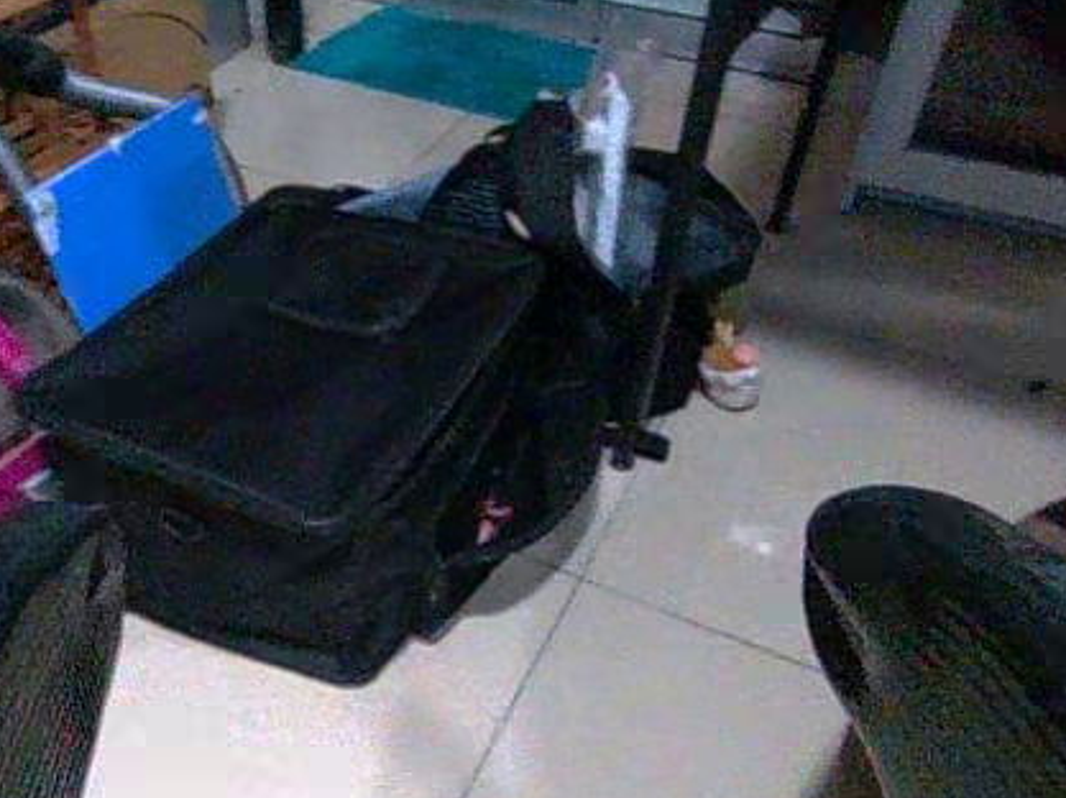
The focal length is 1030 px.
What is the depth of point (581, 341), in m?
1.149
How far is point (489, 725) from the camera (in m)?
0.955
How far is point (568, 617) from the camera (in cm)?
103.6
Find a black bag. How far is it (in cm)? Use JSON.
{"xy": [320, 433], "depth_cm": 90.5}
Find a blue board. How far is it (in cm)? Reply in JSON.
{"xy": [139, 203], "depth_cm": 118.1}
